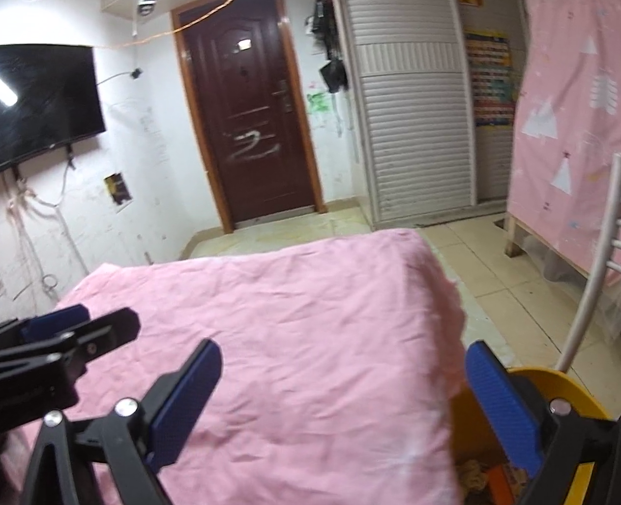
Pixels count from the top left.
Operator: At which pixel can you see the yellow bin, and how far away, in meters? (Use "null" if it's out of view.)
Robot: <579, 398>, 0.20 m
